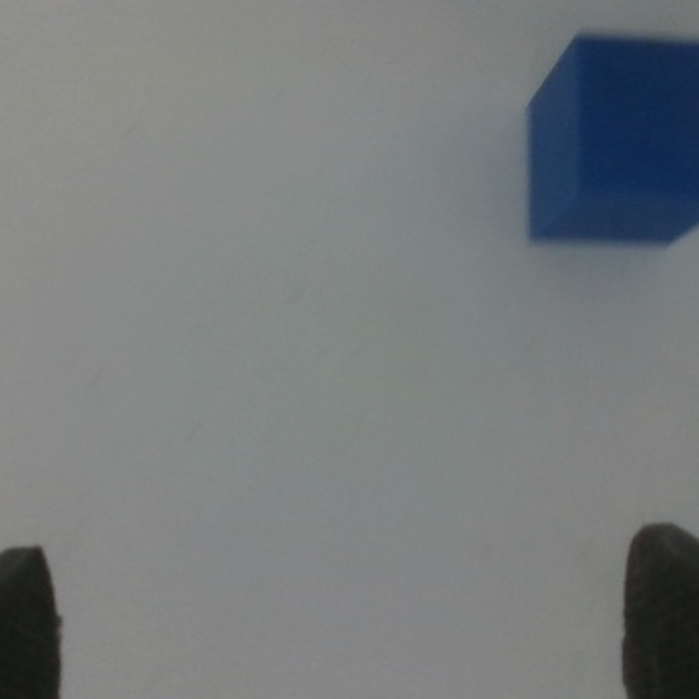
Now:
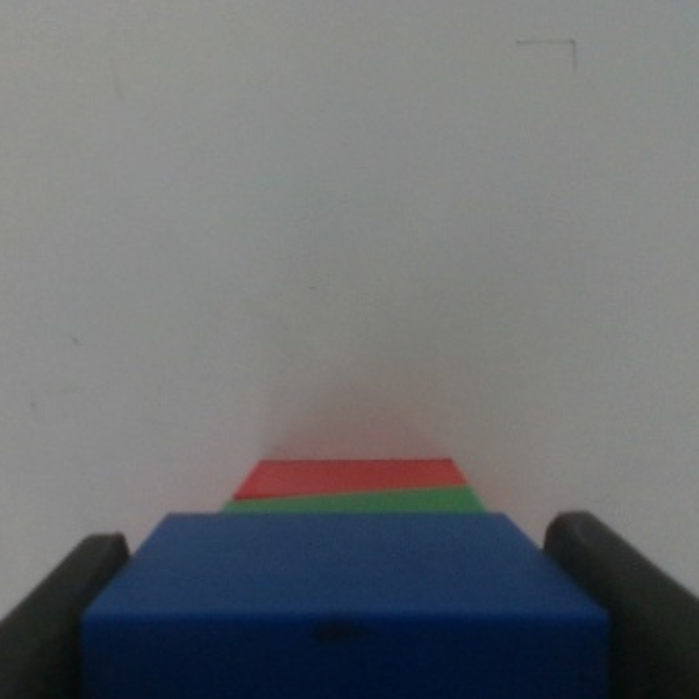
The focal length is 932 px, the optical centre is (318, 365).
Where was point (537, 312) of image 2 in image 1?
out of view
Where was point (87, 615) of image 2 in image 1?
on the gripper
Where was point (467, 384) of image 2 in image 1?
out of view
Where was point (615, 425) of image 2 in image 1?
out of view
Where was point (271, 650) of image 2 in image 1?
moved
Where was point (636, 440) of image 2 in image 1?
out of view
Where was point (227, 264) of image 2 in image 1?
out of view
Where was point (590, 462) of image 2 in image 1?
out of view
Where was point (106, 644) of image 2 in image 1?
on the gripper
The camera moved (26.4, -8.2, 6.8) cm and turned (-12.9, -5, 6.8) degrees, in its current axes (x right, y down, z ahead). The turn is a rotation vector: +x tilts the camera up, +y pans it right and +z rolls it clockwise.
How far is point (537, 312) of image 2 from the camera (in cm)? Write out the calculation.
Match in image 1: out of view, so can't triangulate
Depth ≈ 24.7 cm
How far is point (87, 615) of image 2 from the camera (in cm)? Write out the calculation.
Match in image 1: it moves with the camera, so can't triangulate
Depth ≈ 9.8 cm
